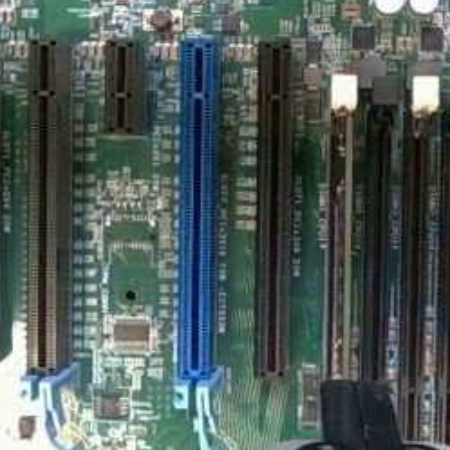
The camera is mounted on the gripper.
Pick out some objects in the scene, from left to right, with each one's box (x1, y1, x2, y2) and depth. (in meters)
black PCIe slot: [25, 42, 72, 374], 0.192 m
blue PCIe slot: [175, 38, 220, 383], 0.190 m
black PCIe slot: [255, 40, 293, 378], 0.187 m

